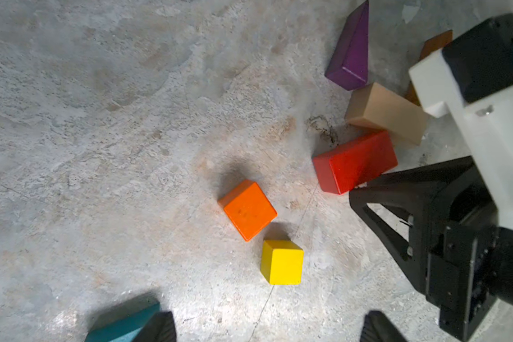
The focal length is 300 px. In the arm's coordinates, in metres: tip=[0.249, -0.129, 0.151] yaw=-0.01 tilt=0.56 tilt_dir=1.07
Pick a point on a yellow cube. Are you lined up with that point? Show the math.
Yellow cube: pixel (281, 261)
Where the gripper would land: (212, 228)
Offset right in the picture: about 0.047 m
Offset up in the picture: about -0.021 m
Picture right, in the arm's axes = (cos(yaw), sin(yaw)) = (cos(-0.01), sin(-0.01)) = (1.000, -0.010)
Picture up, in the arm's axes = (-sin(yaw), cos(yaw)) = (0.010, 1.000)
Move = offset right * picture right + offset up * picture up = 0.047 * (1.000, -0.010) + (-0.021) * (0.010, 1.000) = (0.047, -0.021) m
Goal = tip + move = (0.249, -0.129) + (0.047, -0.021) = (0.296, -0.150) m
Length of the move = sqrt(0.047^2 + (-0.021)^2) = 0.051 m
Lined up (within 0.02 m)? 0.051 >= 0.02, so no
